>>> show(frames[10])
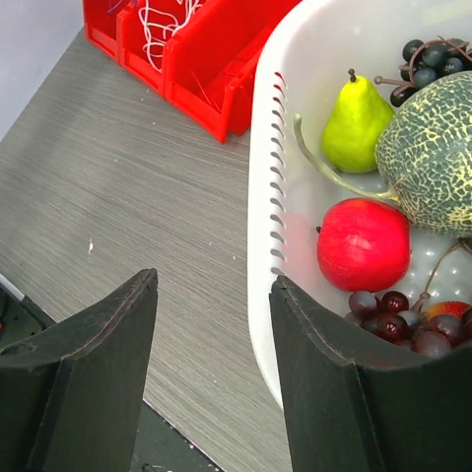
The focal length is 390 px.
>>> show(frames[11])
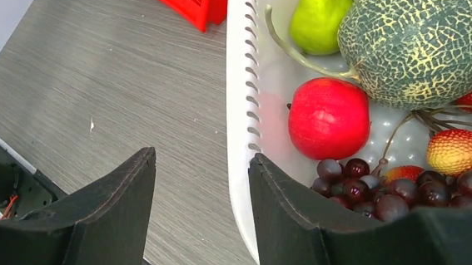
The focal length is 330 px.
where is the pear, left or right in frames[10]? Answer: right
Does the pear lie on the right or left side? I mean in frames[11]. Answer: right
